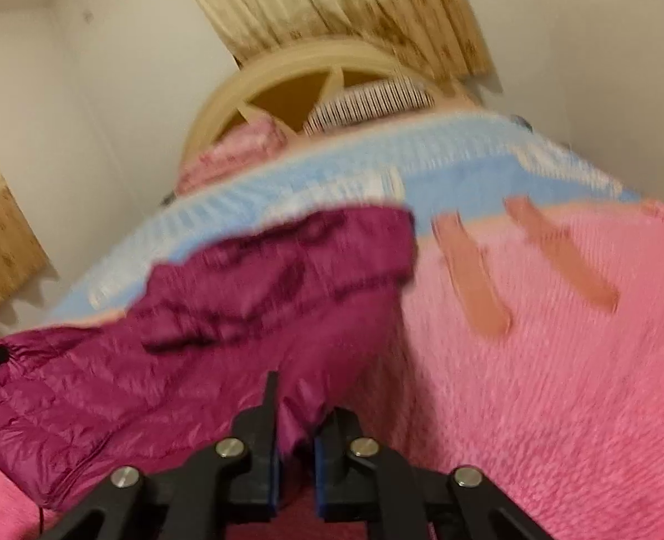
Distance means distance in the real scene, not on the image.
Distance, point x=181, y=230 to point x=523, y=269? No need to be exact.
Straight-line distance, point x=181, y=230 to point x=523, y=269: 94 centimeters.
Distance, point x=162, y=100 to point x=36, y=247? No need to be exact.
Straight-line distance, point x=162, y=100 to point x=36, y=247: 120 centimeters.
Distance, point x=567, y=201 to point x=388, y=418? No need to be exact.
Straight-line distance, point x=567, y=201 to point x=388, y=418: 43 centimeters.
Is point x=181, y=230 more than 200 centimeters from where the picture was taken? (Y/N)
N
